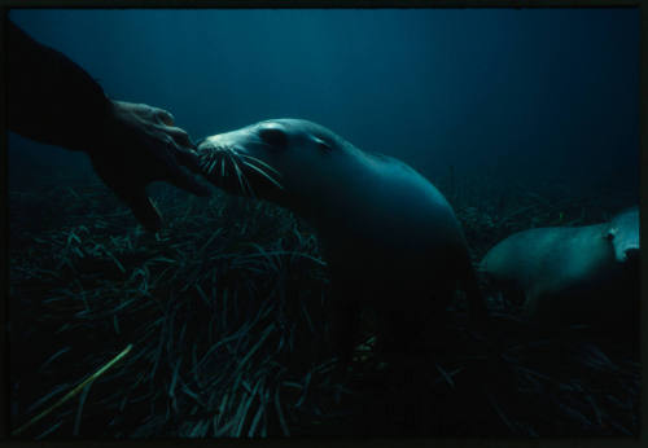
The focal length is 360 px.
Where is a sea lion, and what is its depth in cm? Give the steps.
Pixel: (355, 223)
Endpoints: (244, 127), (480, 313)
Apparent size = sqrt((480 - 244)**2 + (313 - 127)**2) = 300 px
Actual size ~ 60.0 cm
Distance = focal length * actual size / apparent size = 360 * 60.0 / 300 = 72.0 cm
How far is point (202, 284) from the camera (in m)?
0.867
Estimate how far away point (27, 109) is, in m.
0.710
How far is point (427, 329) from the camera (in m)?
0.763
